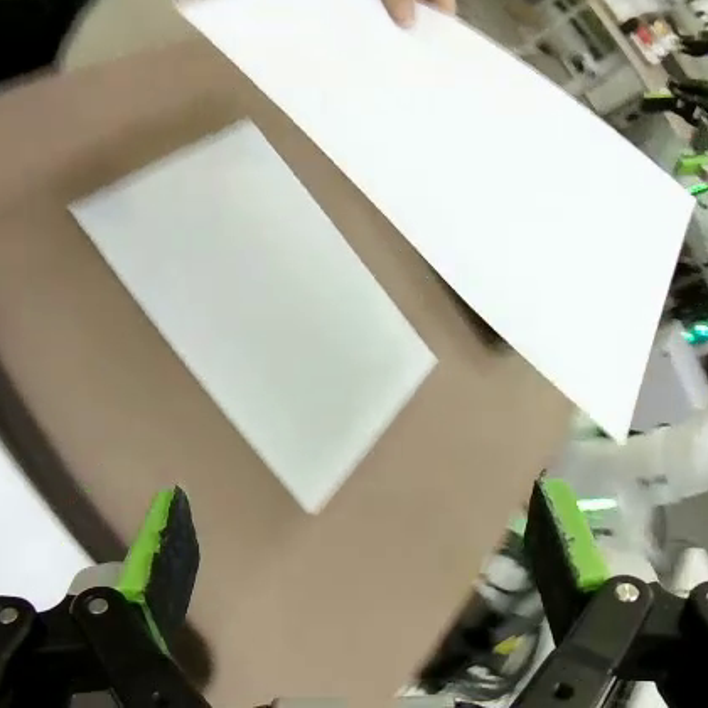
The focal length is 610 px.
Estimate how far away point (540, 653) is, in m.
0.713
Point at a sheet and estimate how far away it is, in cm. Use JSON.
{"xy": [248, 278], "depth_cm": 49.3}
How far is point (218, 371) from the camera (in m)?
0.445
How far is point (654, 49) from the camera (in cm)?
187.5
